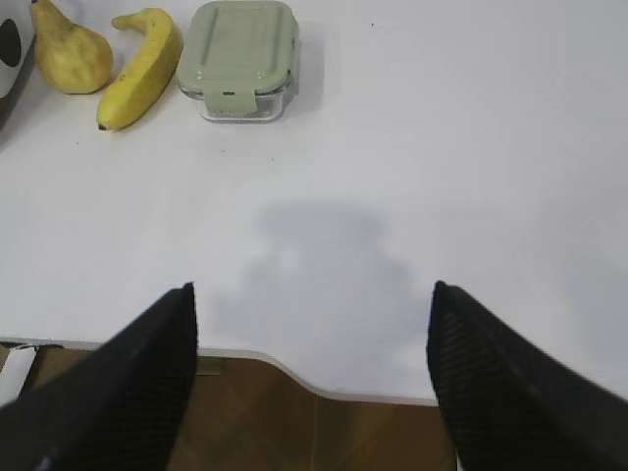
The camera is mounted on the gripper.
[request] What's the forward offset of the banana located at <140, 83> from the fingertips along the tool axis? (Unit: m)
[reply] Approximately 0.383 meters.
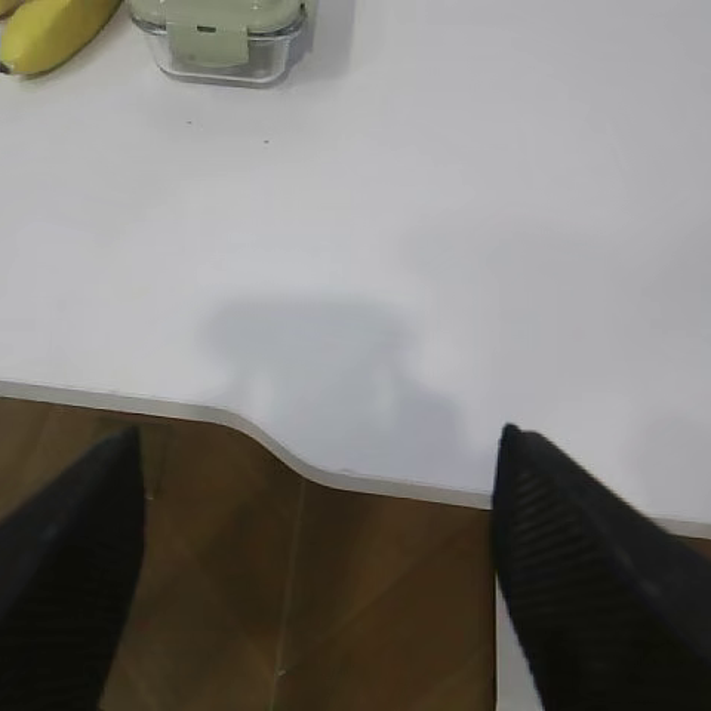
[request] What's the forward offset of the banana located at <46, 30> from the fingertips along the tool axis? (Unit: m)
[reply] Approximately 0.383 meters.
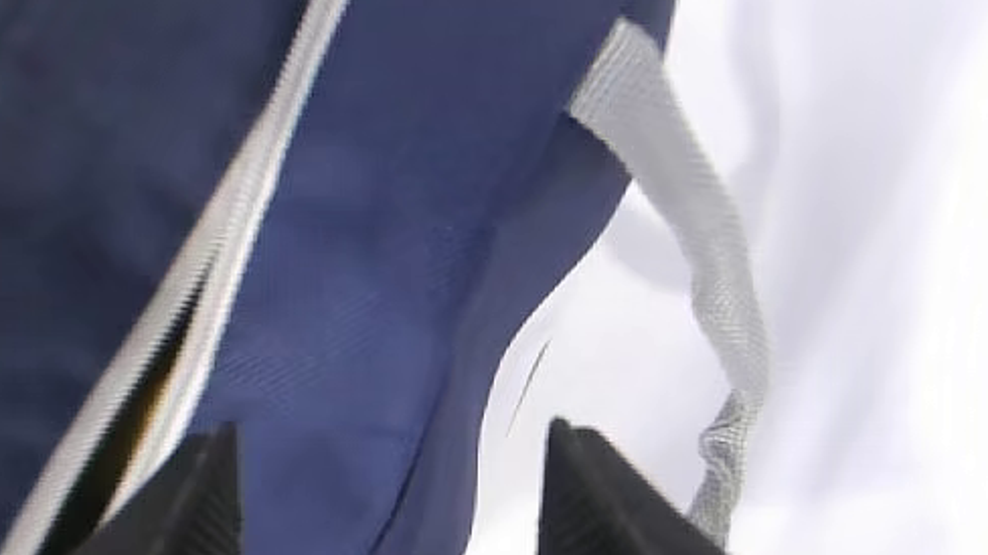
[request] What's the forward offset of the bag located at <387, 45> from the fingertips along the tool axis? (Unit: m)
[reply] Approximately 0.086 meters.
